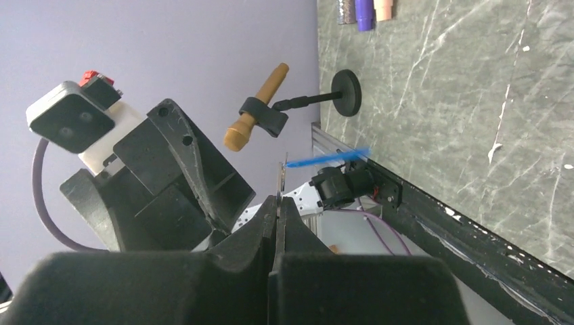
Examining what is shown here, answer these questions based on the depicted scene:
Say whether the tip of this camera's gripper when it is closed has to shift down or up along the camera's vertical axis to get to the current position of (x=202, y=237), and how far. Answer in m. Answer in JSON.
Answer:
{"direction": "down", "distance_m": 0.042}

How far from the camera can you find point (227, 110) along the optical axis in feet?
2.582

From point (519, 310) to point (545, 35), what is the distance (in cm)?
36.7

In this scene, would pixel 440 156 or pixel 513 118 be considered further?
pixel 440 156

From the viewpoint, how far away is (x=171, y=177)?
22.9 cm

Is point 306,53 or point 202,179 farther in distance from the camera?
point 306,53

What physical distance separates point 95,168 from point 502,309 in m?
0.564

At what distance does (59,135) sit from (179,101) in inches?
21.34

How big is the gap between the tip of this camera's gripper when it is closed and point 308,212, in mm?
485

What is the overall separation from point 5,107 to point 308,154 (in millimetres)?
744

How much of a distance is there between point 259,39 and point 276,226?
29.06 inches

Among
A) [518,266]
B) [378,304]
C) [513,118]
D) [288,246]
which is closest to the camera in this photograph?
[378,304]

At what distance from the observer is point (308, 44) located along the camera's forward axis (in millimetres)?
806

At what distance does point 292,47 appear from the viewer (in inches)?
31.21

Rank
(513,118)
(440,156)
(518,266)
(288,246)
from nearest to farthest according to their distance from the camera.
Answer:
(288,246), (513,118), (518,266), (440,156)

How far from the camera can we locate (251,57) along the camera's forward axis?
0.761 metres

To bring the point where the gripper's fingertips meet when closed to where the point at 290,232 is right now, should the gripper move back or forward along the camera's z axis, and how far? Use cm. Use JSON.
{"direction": "back", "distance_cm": 5.8}

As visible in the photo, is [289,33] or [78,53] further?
[289,33]

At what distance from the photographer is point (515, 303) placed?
0.419m

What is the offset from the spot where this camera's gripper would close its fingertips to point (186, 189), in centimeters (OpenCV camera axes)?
(-7.8, 0.4, 8.3)

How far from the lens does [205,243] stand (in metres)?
0.231

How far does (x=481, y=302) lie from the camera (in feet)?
1.560

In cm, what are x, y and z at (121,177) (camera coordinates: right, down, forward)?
(-13.4, 1.2, 22.8)

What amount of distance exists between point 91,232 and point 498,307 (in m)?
0.901

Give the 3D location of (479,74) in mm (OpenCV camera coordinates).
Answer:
(255, -117, 396)

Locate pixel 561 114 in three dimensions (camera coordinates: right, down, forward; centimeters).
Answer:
(29.8, -5.2, 32.2)

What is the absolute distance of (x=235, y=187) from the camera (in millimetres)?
227
